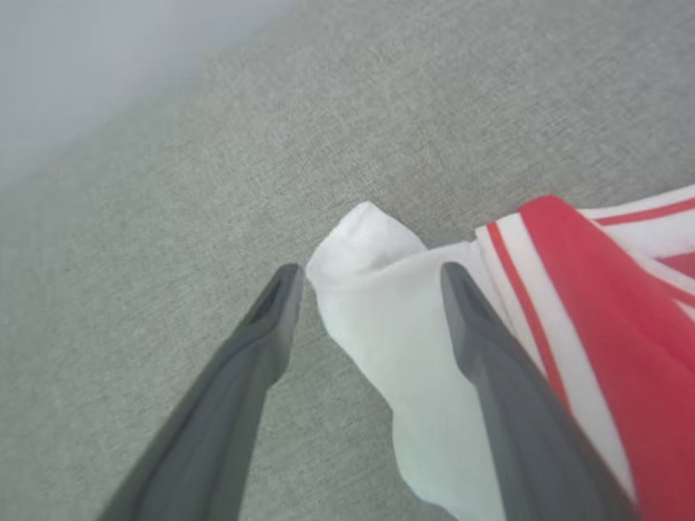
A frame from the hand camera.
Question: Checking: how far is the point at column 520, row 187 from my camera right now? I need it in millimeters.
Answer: 133

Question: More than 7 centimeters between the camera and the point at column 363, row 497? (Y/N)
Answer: Y

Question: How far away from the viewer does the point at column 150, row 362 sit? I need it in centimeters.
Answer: 16.3

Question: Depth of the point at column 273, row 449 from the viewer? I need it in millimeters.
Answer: 137

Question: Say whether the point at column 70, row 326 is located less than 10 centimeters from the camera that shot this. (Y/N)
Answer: N

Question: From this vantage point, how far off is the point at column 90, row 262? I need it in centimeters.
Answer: 19.1

